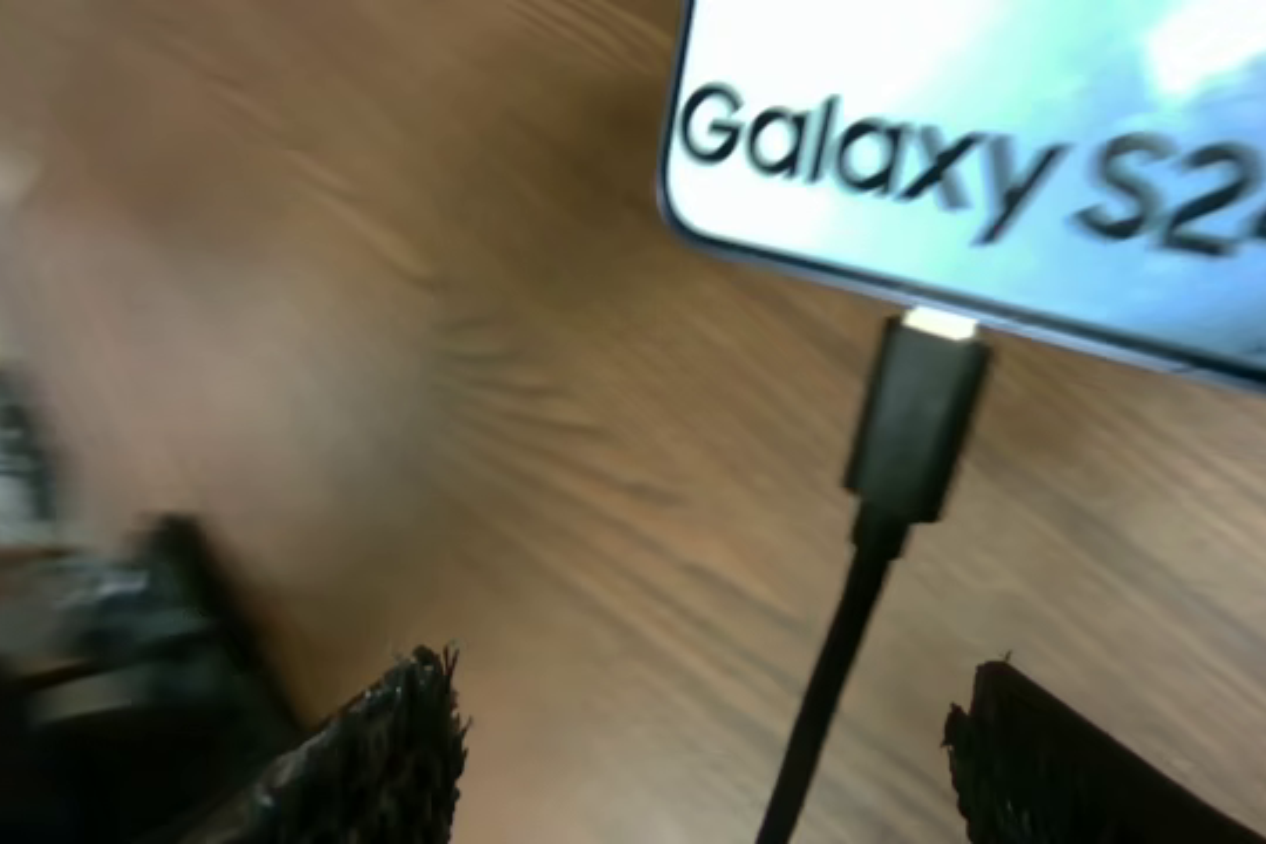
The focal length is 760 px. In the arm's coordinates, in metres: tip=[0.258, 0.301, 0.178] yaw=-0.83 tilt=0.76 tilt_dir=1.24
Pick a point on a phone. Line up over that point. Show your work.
Phone: at (1156, 179)
Spot straight below the gripper: (950, 629)
Error right in the image ≈ 0.050 m
Error up in the image ≈ 0.045 m
Image right, in the arm's axes = (cos(yaw), sin(yaw)) = (cos(-0.83), sin(-0.83)) = (0.675, -0.738)
Image up, in the arm's axes = (-sin(yaw), cos(yaw)) = (0.738, 0.675)
Move = error right × image right + error up × image up = 0.050 × (0.675, -0.738) + 0.045 × (0.738, 0.675) = (0.067, -0.007) m
New position = tip + move = (0.258, 0.301) + (0.067, -0.007) = (0.325, 0.294) m
Length of the move = √(0.067² + (-0.007)²) = 0.067 m
Lined up before moving (within 0.02 m)? 0.067 ≥ 0.02, so no
